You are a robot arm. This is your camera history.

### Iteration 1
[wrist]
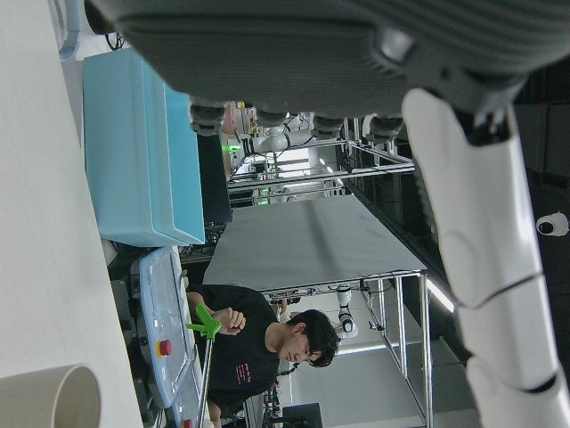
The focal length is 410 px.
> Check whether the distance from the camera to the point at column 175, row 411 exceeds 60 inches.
No.
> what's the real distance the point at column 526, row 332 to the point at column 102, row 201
25.3 inches or so.
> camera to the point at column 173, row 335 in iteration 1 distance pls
34.9 inches or so.

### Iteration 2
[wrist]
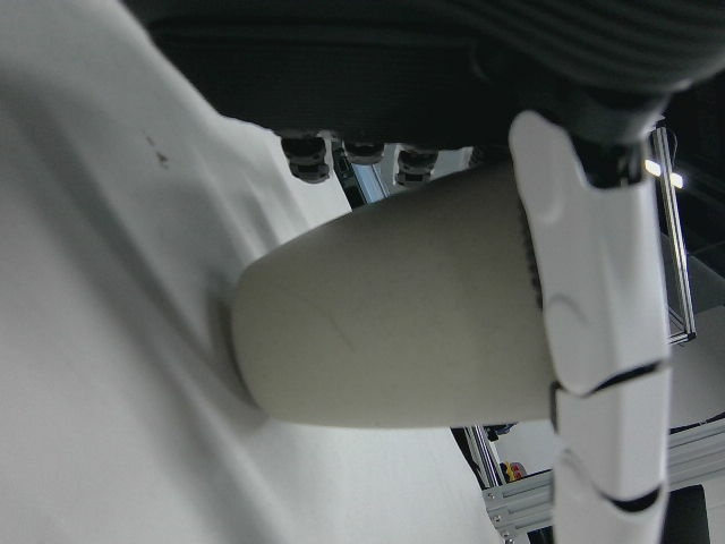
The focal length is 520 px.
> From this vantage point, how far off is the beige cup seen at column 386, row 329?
The camera is 4.5 inches from the beige cup seen at column 386, row 329.
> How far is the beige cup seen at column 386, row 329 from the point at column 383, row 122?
That's roughly 1.8 inches.
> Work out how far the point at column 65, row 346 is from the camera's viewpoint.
I'd estimate 3.9 inches.
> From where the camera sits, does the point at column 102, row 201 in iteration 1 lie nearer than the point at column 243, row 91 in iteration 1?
No.
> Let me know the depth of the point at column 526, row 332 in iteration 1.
Around 3.4 inches.
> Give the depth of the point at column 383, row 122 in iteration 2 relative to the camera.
About 3.5 inches from the camera.
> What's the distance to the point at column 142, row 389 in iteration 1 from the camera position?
It's roughly 30.7 inches from the lens.
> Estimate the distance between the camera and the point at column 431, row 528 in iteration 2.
The point at column 431, row 528 in iteration 2 sits about 13.2 inches away.
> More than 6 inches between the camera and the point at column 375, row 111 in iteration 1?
No.
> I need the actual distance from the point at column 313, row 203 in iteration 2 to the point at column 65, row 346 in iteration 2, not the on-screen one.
roughly 10.0 inches
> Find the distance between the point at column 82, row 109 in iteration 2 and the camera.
About 5.2 inches from the camera.
